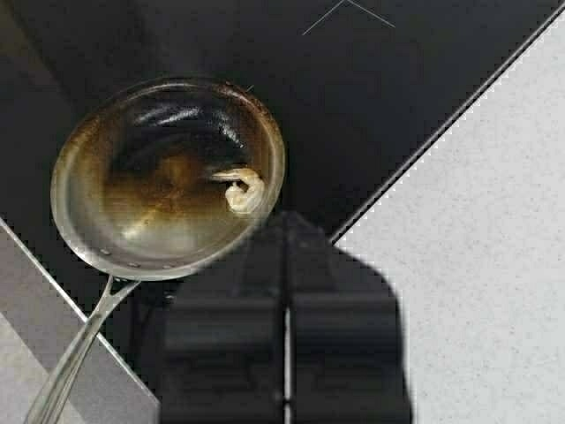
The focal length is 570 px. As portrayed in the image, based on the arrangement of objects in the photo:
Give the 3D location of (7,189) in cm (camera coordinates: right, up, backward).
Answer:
(-28.2, 1.0, -53.1)

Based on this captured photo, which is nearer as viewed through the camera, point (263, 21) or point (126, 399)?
point (126, 399)

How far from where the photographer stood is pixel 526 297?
17.88 inches

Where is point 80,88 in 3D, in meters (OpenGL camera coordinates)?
(-0.234, 0.115, -0.583)

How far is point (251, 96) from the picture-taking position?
1.685 ft

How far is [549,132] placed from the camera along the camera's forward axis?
1.716ft

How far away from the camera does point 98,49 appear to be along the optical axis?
60.8 centimetres

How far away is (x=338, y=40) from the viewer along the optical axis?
1.932 feet

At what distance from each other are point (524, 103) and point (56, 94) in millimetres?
469

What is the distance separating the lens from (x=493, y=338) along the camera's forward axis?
1.449 feet

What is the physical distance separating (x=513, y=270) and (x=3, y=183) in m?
0.469

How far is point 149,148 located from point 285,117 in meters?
0.131

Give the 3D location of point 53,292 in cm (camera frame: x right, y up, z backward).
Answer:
(-21.8, -8.0, -48.5)

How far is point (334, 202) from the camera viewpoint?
50.1cm

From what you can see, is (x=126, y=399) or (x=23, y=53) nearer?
(x=126, y=399)

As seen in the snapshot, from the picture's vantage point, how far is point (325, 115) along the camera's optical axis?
546 millimetres

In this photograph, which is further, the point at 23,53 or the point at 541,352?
the point at 23,53

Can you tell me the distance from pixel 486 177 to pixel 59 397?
38.2 centimetres

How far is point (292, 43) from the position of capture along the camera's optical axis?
23.27 inches

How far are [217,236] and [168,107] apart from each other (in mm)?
135

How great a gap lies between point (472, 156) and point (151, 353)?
32.5 centimetres
